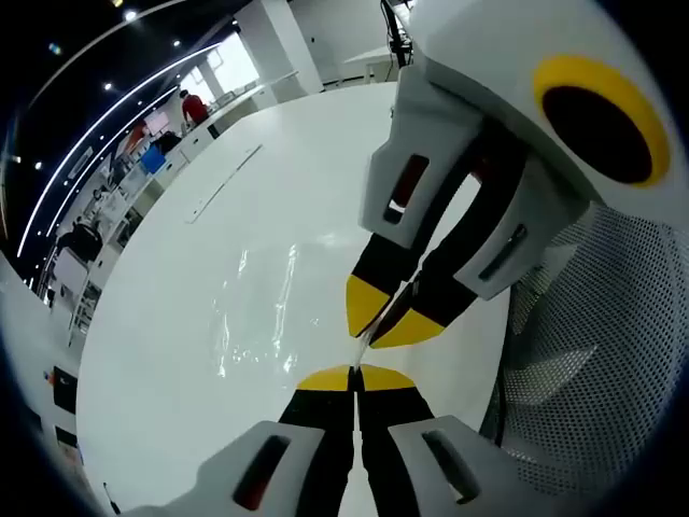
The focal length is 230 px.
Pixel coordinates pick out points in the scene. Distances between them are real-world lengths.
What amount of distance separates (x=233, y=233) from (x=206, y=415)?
0.284 meters

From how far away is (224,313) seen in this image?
0.259 metres

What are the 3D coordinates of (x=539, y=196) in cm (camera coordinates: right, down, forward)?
(6.6, -2.2, 5.7)

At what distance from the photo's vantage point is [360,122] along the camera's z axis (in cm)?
45.3

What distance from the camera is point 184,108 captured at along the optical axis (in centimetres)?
254.7

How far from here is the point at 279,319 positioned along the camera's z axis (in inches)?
9.19

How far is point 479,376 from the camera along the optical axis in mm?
148

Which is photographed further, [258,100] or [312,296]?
[258,100]

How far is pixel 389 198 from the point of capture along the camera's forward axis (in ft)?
0.287

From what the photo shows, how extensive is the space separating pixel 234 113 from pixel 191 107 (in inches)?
61.79

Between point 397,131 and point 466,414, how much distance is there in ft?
0.641

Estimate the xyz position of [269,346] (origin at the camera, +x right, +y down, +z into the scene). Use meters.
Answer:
(-0.085, 0.091, 0.218)

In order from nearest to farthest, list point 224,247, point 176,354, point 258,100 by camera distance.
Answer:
point 176,354
point 224,247
point 258,100

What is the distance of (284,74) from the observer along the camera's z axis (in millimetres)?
2862

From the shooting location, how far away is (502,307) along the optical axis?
17.2cm

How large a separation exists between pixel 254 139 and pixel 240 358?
2.182 ft

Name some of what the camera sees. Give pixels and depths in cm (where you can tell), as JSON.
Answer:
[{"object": "clear plastic zip bag", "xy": [258, 312]}, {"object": "grey mesh office chair", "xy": [603, 355]}, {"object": "white table", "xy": [323, 151], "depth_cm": 41.1}]

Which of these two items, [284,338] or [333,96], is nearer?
[284,338]
